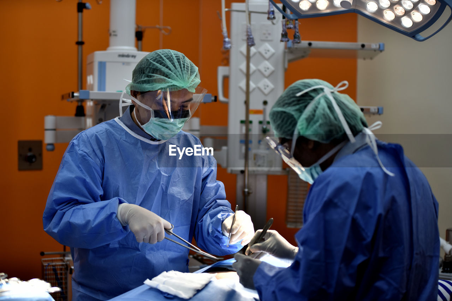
The z-distance from the camera to the green surgical cap near (315, 114) is 1.66 metres.
From one end to the other, the green surgical cap near (315, 114) is roughly 0.23 metres.
The range from the camera to the white face mask near (316, 167) is 1.71 metres.
